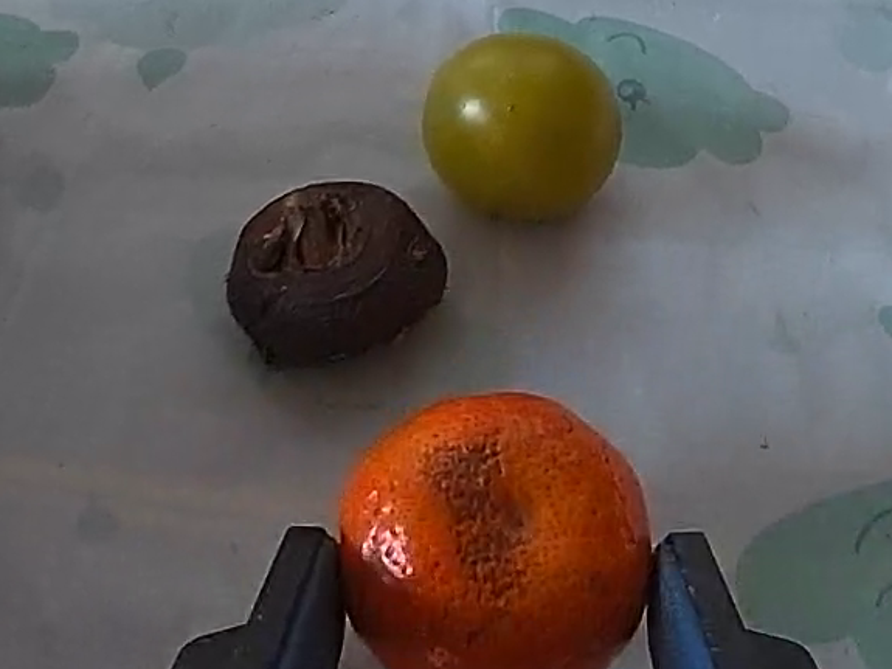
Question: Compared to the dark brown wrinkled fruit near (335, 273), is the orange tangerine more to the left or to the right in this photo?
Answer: Right

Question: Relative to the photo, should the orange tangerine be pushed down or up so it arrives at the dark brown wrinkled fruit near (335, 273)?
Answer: Up

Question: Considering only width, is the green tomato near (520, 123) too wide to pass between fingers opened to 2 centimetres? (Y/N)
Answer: Y

